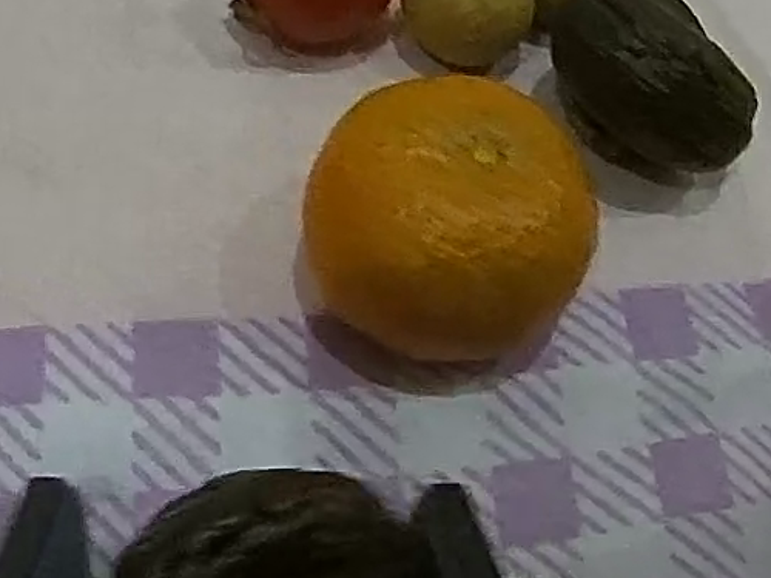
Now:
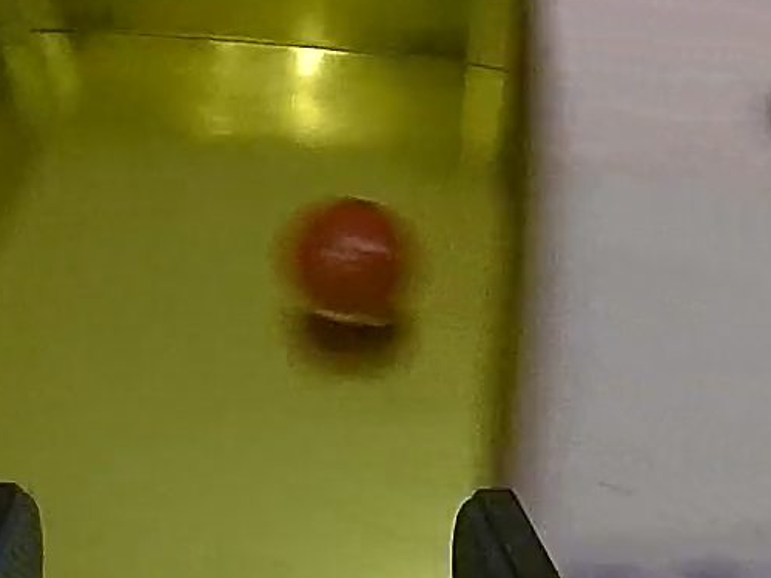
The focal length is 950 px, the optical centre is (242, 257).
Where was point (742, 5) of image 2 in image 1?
out of view
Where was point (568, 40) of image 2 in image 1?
out of view
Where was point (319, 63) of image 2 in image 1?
out of view
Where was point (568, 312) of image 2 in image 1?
out of view
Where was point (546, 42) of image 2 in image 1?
out of view
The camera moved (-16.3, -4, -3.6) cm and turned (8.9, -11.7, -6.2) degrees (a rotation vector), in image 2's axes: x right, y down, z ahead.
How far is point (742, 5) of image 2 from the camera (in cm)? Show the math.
Match in image 1: out of view, so can't triangulate
Estimated depth ≈ 30.8 cm
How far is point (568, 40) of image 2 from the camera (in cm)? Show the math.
Match in image 1: out of view, so can't triangulate
Estimated depth ≈ 30.0 cm
